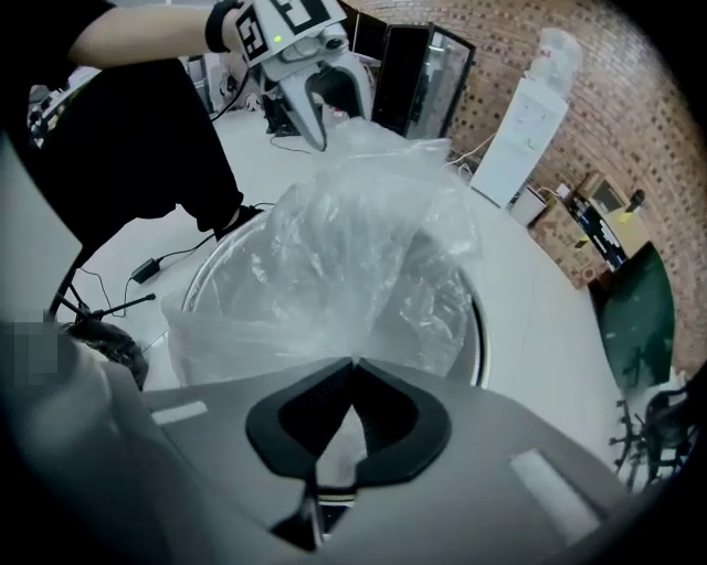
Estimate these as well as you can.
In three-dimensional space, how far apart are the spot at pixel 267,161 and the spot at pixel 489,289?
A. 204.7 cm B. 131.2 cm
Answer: B
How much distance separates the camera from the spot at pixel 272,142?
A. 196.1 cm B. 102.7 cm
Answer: B
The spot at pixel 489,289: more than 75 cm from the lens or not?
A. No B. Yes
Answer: A
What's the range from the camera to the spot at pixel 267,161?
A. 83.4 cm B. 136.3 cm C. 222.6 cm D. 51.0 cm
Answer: A
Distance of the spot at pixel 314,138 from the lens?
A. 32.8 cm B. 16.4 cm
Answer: B
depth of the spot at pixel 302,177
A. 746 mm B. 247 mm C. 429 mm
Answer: A
